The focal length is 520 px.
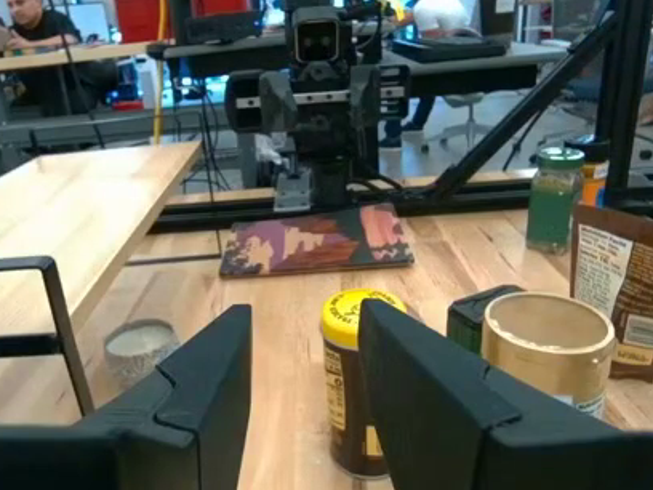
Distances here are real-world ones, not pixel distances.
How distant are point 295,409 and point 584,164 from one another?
0.418 meters

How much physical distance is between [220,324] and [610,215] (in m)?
0.355

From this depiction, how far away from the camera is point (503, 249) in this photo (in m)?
0.615

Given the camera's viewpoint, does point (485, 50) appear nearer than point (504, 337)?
No

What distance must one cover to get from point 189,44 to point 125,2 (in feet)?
3.894

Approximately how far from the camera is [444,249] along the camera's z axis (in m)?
0.622

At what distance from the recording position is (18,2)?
2.727m

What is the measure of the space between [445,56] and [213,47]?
0.447m

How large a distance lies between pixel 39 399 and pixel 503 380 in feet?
1.389

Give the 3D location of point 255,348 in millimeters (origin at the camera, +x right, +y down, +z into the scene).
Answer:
(-63, 90, 452)

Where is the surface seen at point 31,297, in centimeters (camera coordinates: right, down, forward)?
(-14.8, 2.6, 24.5)

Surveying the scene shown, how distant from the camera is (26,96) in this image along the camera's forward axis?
2.691m

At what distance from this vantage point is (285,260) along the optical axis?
59.5cm

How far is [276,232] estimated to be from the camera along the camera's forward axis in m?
0.669

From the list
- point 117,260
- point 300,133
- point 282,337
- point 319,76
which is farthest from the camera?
point 300,133

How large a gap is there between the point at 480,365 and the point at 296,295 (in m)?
0.465

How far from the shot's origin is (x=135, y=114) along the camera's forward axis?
2275 mm

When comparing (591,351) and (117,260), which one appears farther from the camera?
(117,260)

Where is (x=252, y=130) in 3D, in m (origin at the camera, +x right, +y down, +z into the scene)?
(-0.081, -0.122, 0.548)

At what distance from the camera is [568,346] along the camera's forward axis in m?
0.279

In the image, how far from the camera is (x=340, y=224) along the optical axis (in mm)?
673

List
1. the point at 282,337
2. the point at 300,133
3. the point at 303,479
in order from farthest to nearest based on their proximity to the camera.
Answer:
the point at 300,133
the point at 282,337
the point at 303,479

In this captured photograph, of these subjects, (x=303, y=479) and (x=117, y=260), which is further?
(x=303, y=479)
